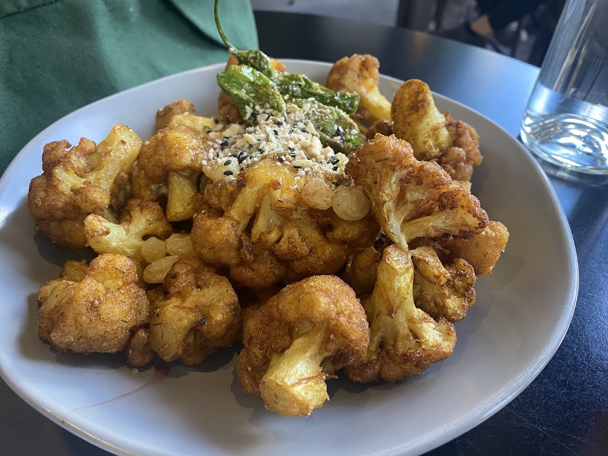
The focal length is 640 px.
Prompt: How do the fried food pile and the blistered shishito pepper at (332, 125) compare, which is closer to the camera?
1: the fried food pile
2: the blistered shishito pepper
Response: 1: the fried food pile

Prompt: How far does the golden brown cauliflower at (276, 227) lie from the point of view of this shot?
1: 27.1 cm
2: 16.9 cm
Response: 1: 27.1 cm

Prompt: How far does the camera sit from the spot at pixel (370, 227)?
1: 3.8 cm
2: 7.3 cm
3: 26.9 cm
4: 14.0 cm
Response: 3: 26.9 cm

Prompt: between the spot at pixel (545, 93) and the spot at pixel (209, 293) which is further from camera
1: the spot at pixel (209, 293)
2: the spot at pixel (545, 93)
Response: 2: the spot at pixel (545, 93)

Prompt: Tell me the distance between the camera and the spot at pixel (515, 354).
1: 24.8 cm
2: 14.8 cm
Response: 1: 24.8 cm

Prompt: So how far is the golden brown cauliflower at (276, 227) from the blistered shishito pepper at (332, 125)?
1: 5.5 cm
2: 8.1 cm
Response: 2: 8.1 cm

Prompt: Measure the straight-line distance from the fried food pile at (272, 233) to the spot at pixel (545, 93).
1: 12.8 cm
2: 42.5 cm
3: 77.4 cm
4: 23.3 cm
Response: 4: 23.3 cm

